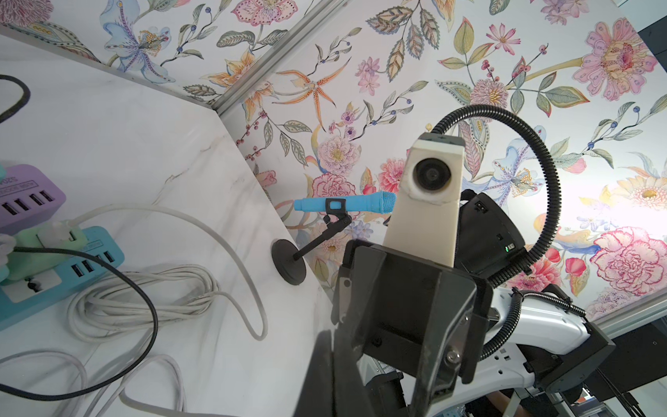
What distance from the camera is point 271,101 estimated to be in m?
0.79

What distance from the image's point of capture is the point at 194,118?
0.64m

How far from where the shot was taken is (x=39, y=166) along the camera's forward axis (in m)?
0.30

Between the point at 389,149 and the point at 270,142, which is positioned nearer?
the point at 389,149

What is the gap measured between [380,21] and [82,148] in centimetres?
71.0

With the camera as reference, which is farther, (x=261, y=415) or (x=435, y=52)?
(x=435, y=52)

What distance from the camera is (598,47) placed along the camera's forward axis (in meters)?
0.60

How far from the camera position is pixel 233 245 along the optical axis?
51.8cm

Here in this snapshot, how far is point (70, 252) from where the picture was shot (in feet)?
0.67

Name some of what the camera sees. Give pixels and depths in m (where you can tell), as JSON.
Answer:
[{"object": "black cable", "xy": [155, 320]}, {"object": "power strips", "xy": [27, 201], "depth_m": 0.249}]

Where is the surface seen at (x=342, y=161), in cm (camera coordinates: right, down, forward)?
(2.7, -13.0, 76.2)

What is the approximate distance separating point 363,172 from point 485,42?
43.3cm

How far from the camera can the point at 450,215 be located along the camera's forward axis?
0.506ft

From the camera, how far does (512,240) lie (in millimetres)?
207

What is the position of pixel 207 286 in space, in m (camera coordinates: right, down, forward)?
(-0.187, 0.107, 0.395)

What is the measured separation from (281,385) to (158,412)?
197 mm

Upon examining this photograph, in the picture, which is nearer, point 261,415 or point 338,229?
point 261,415

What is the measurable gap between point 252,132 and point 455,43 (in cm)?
61.7
